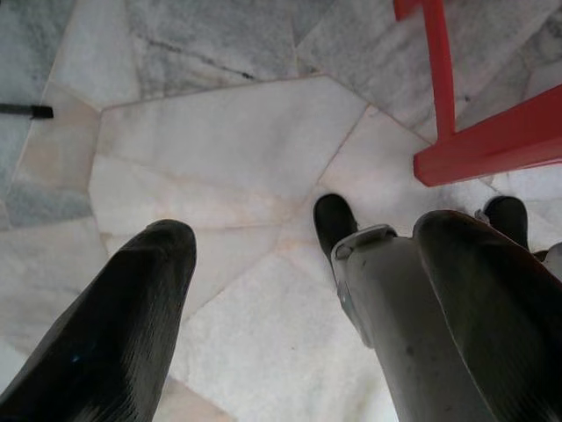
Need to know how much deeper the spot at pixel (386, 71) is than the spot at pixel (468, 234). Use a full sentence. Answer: Subtracting the depth of the spot at pixel (468, 234) from that of the spot at pixel (386, 71) gives 0.522 m.
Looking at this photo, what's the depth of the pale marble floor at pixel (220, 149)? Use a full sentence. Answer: Seen from the camera, the pale marble floor at pixel (220, 149) lies at a depth of 0.632 m.
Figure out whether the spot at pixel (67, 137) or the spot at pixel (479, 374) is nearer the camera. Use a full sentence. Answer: Of the two, the spot at pixel (479, 374) and the spot at pixel (67, 137), the one nearest the camera is the spot at pixel (479, 374).
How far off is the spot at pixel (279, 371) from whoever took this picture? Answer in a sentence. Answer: The distance from the camera to the spot at pixel (279, 371) comes out to 0.663 m.
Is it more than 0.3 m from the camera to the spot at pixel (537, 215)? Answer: Yep
